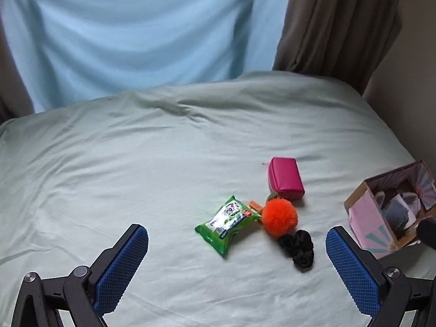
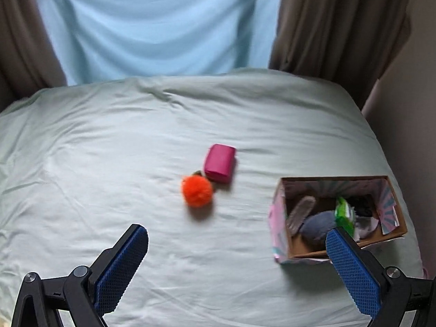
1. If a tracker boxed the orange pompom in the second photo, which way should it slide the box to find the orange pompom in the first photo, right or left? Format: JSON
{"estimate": "right"}
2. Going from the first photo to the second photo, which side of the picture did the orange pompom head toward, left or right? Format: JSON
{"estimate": "left"}
